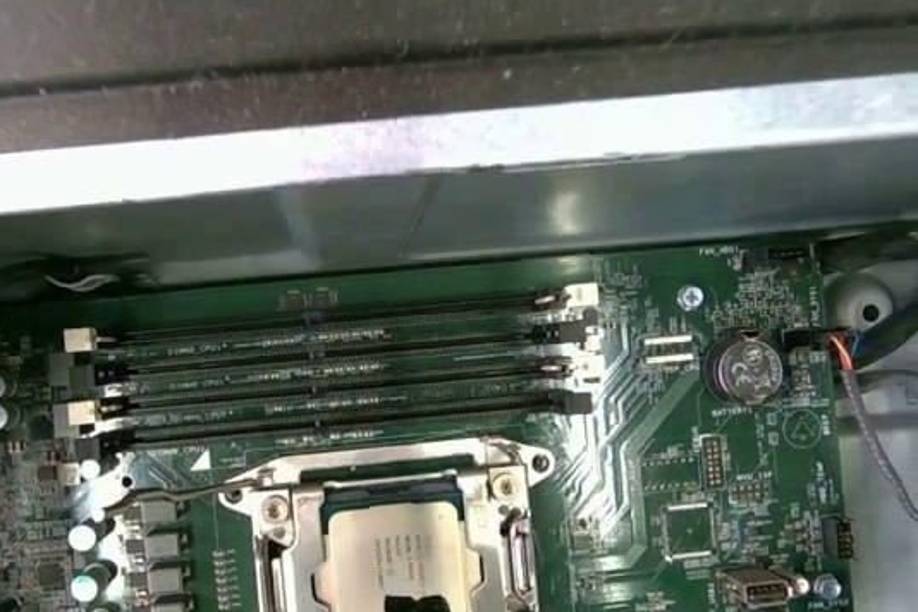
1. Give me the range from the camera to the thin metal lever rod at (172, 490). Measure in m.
0.206 metres
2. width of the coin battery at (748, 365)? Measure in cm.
2.4 centimetres
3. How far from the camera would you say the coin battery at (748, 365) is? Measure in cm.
20.6 centimetres
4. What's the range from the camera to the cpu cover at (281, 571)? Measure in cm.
20.0 centimetres
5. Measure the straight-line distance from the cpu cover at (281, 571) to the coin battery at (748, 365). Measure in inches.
6.1 inches
